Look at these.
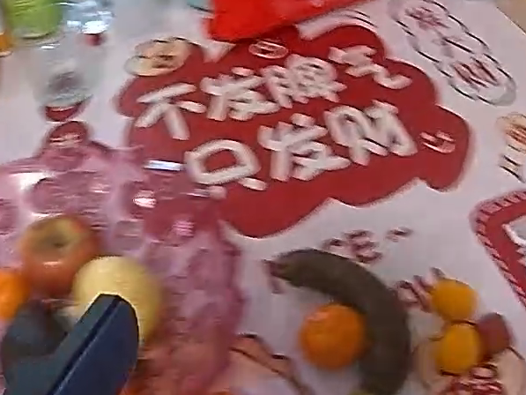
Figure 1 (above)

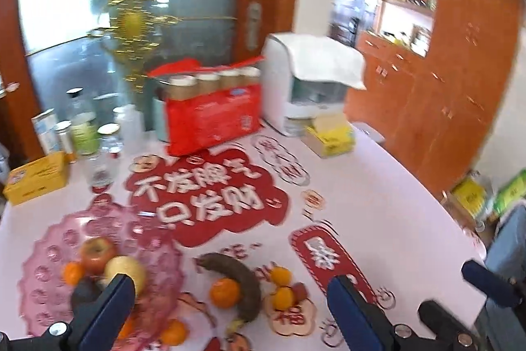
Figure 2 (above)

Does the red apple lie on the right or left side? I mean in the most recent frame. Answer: left
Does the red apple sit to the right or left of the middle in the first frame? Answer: left
